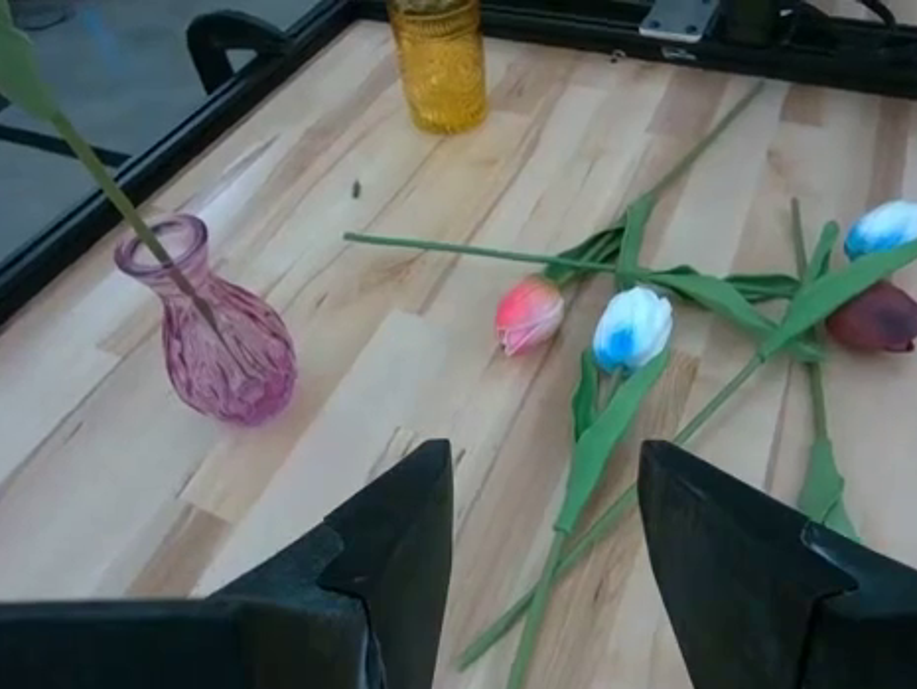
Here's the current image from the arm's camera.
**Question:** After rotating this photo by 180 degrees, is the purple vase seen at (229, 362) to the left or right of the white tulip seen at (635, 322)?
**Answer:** right

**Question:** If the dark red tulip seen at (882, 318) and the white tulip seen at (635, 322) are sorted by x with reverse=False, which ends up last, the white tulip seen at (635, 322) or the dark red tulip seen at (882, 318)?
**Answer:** the dark red tulip

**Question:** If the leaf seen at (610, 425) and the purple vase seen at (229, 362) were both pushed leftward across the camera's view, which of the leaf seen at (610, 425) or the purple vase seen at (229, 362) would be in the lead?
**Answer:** the purple vase

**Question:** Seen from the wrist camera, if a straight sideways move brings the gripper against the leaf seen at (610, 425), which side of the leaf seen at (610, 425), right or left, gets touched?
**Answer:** left

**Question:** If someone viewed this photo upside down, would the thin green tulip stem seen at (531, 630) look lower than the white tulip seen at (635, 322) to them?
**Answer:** no

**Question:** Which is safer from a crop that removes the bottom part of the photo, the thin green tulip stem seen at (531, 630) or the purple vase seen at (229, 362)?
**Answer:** the purple vase

